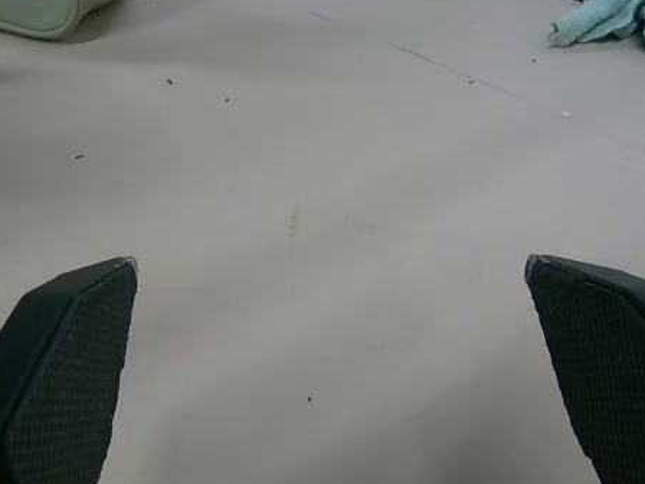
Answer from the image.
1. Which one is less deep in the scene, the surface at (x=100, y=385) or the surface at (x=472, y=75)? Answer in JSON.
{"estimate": "surface at (x=100, y=385)"}
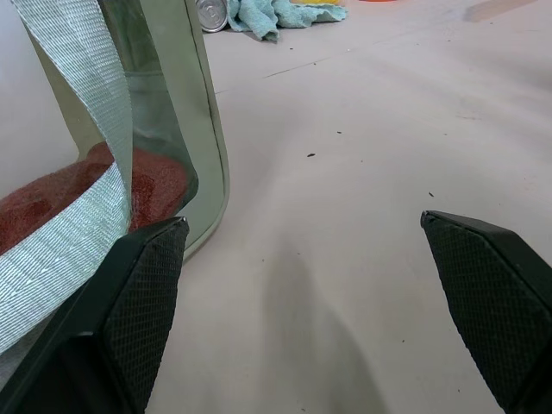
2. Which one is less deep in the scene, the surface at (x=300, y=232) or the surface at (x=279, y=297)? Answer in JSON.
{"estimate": "surface at (x=279, y=297)"}
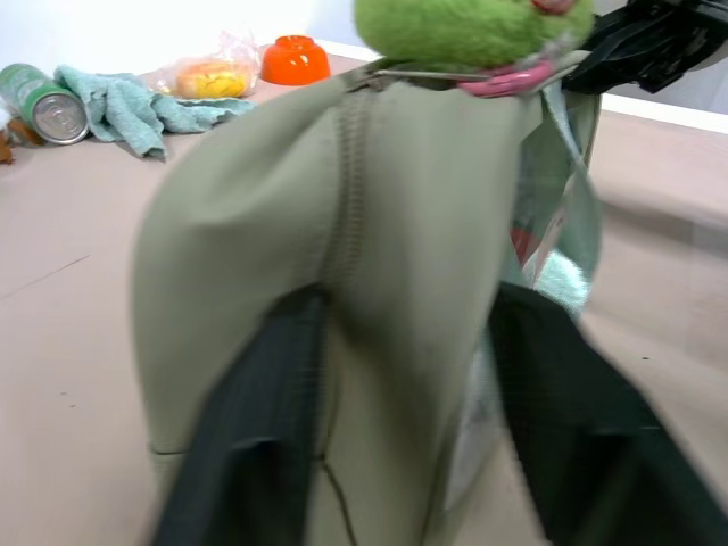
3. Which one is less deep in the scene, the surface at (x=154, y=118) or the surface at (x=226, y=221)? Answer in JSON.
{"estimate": "surface at (x=226, y=221)"}
